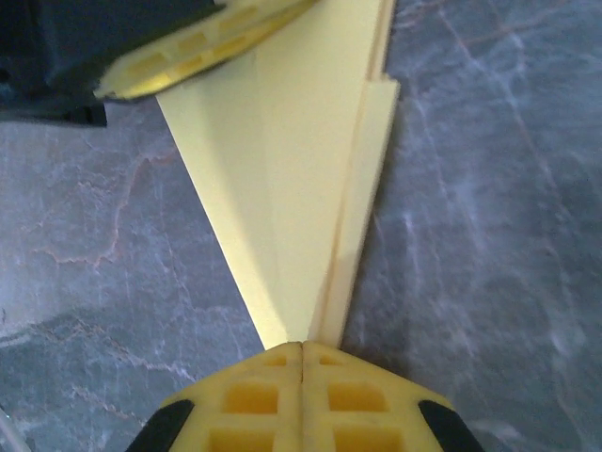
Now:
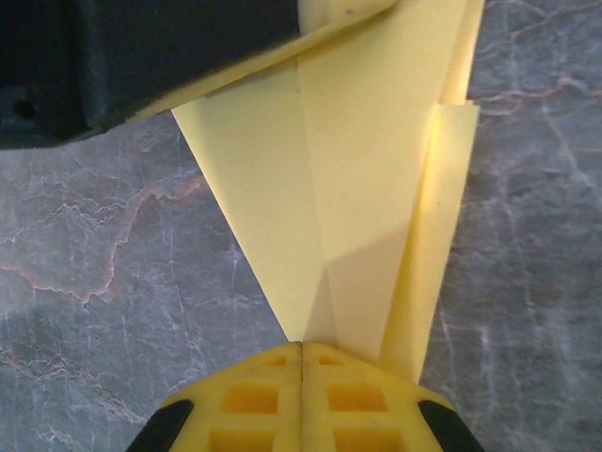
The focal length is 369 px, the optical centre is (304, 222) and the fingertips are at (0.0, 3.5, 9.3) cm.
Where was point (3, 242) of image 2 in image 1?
[34, 228]
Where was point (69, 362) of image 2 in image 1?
[85, 322]
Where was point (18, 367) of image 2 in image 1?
[46, 336]
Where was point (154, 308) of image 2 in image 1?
[150, 257]
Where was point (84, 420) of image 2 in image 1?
[97, 372]
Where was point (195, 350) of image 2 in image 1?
[182, 288]
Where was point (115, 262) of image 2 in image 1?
[118, 224]
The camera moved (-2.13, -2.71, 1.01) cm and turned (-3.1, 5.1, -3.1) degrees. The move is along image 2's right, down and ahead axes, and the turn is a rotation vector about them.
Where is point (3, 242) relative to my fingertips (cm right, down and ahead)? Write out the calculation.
In image 1: (34, 228)
Lens distortion: small
Corrected for the turn = (34, 228) rotated by (3.1, -5.1, 3.1) degrees = (-20, 191)
Shift in y = 191 - 242 = -51 px
Pixels from centre = 191 - 222 = -31 px
Depth = (focal length × move down - pixels from centre × move ahead) / shift = (369 × (-2.71) - (-31) × 1.01) / (-51) = (-999.99 - (-31.31)) / (-51) = -968.68 / (-51) = 19.0 cm
Right of the camera ≈ -15.7 cm
Down from the camera ≈ 1.0 cm
From the fingertips = (right, down, depth) - fingertips = (-15.7, 1.0, 19.0) - (0.0, 3.5, 9.3) = (-15.7, -2.5, 9.7) cm
Would the fingertips close on that exact spot? no
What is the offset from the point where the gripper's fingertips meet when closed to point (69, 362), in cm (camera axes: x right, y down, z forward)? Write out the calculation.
In image 1: (85, 322)
Lens distortion: small
Corrected for the turn = (85, 322) rotated by (3.1, -5.1, 3.1) degrees = (36, 293)
Shift in y = 293 - 362 = -69 px
Pixels from centre = 293 - 222 = 71 px
Depth = (focal length × move down - pixels from centre × move ahead) / shift = (369 × (-2.71) - 71 × 1.01) / (-69) = (-999.99 - 71.71) / (-69) = -1071.7 / (-69) = 15.5 cm
Right of the camera = (x - centre x) × depth / focal length = (69 - 304) × 15.5 / 369 = -9.9 cm
Down from the camera = (y - centre y) × depth / focal length = (362 - 222) × 15.5 / 369 = 5.9 cm
From the fingertips = (right, down, depth) - fingertips = (-9.9, 5.9, 15.5) - (0.0, 3.5, 9.3) = (-9.9, 2.4, 6.2) cm
Would the fingertips close on that exact spot? no
